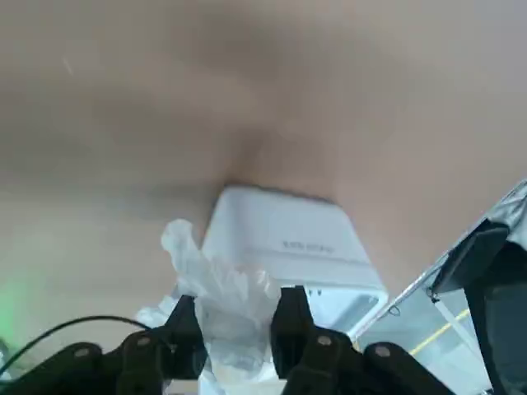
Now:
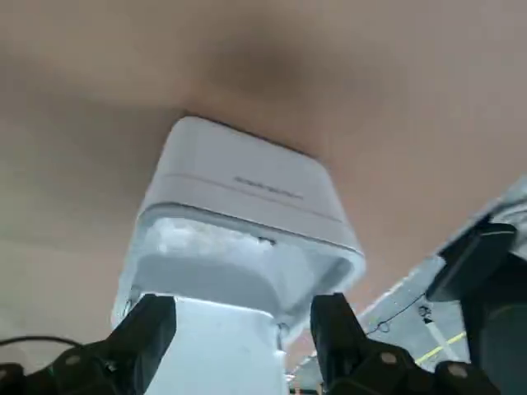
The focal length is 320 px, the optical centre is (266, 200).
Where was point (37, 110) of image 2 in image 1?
[109, 195]
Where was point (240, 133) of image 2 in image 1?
[273, 194]
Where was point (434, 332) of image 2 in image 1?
[443, 310]
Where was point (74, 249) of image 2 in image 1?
[132, 293]
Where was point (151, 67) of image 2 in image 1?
[201, 155]
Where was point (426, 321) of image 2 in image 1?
[434, 301]
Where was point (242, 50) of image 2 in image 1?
[272, 135]
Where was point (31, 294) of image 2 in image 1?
[94, 332]
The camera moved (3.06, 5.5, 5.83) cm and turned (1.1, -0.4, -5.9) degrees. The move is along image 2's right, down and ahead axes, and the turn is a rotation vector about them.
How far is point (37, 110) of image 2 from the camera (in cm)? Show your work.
Match in image 1: (109, 195)
Lens distortion: small
Corrected for the turn = (109, 195) rotated by (-1.1, 0.4, 5.9) degrees = (113, 185)
Disparity in x = 113 - 37 = 76 px
Pixels from centre = 113 - 266 = -153 px
Depth = (focal length × move right - pixels from centre × move ahead) / disparity = (320 × 3.06 - (-153) × 5.83) / 76 = (979.2 - (-891.99)) / 76 = 1871.19 / 76 = 24.6 cm
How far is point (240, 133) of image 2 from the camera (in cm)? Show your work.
Match in image 1: (273, 194)
Lens distortion: small
Corrected for the turn = (273, 194) rotated by (-1.1, 0.4, 5.9) degrees = (275, 201)
Disparity in y = 201 - 133 = 68 px
Pixels from centre = 201 - 200 = 1 px
Depth = (focal length × move down - pixels from centre × move ahead) / disparity = (320 × 5.5 - 1 × 5.83) / 68 = (1760 - 5.83) / 68 = 1754.17 / 68 = 25.8 cm
